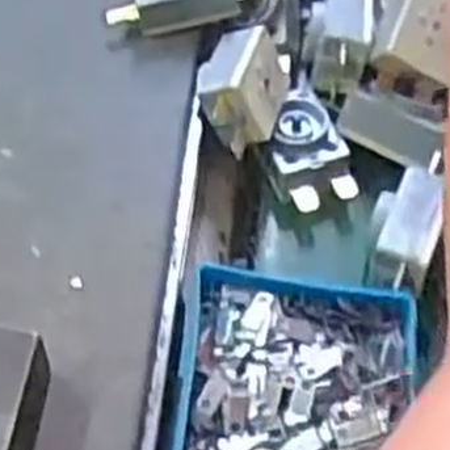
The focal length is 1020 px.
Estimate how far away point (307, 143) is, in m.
0.361
